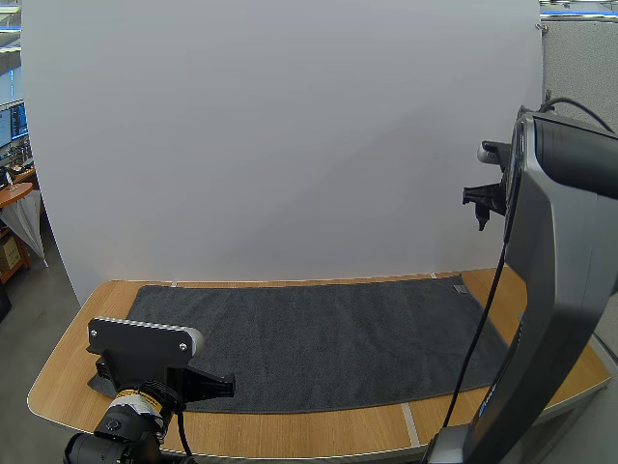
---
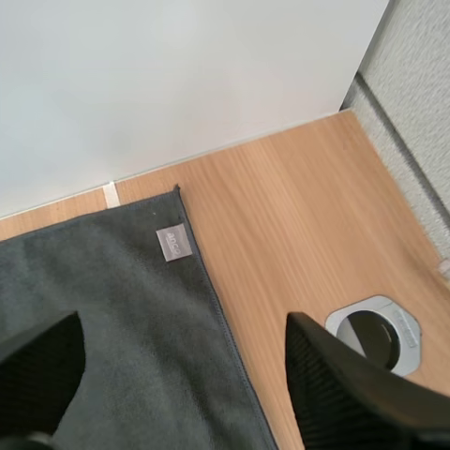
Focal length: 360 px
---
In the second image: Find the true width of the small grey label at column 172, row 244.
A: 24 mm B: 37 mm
A
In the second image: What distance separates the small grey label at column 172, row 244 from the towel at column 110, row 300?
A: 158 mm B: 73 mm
B
